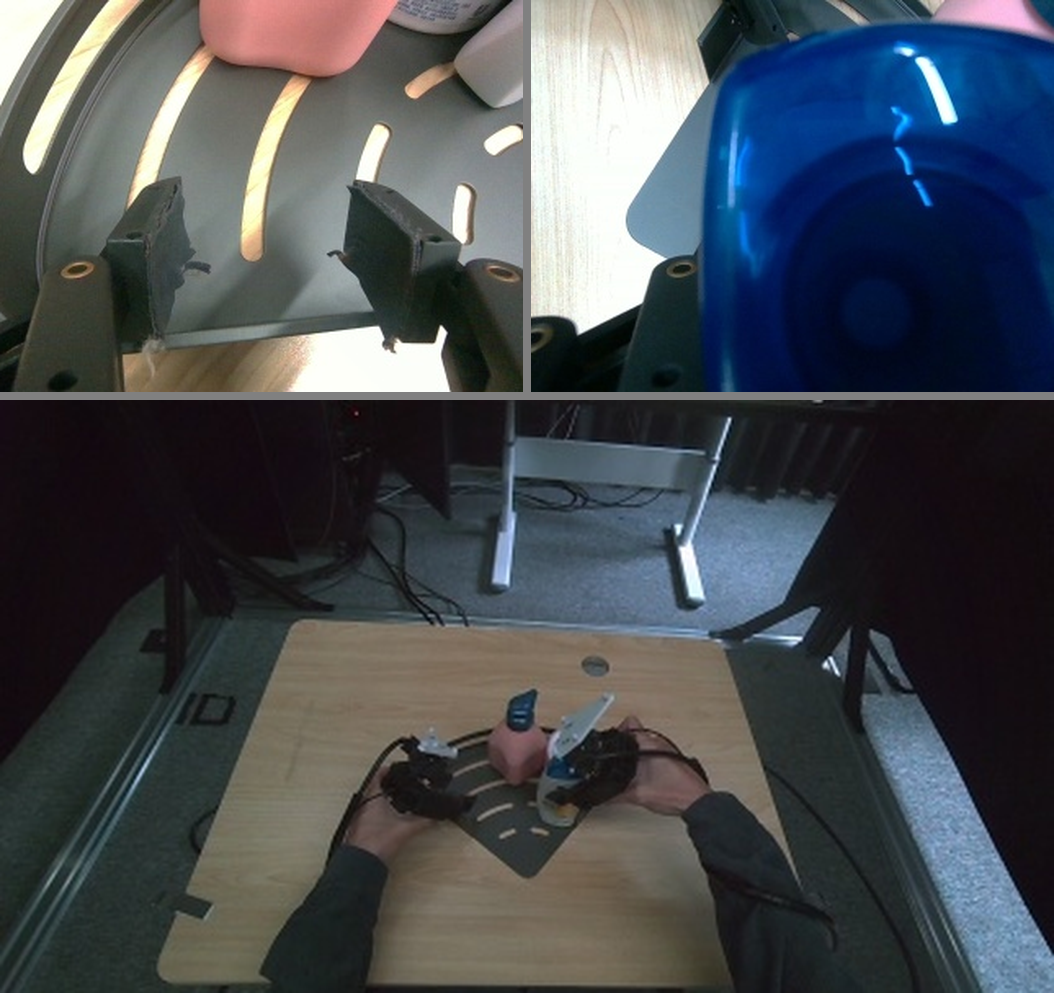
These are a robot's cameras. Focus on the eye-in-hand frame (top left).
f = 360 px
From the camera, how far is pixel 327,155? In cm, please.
14
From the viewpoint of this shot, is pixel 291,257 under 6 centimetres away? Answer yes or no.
No.
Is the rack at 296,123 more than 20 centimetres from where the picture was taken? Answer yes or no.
No.
